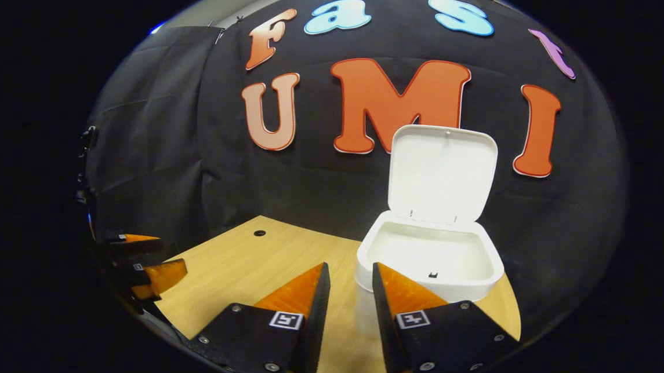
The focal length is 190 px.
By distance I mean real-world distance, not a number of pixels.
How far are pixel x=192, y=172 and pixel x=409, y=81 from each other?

84.9 centimetres.

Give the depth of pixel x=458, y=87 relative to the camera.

28.8 centimetres.

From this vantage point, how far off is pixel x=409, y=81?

33.5 centimetres.

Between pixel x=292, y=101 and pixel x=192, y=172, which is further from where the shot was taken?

Pixel x=192, y=172.

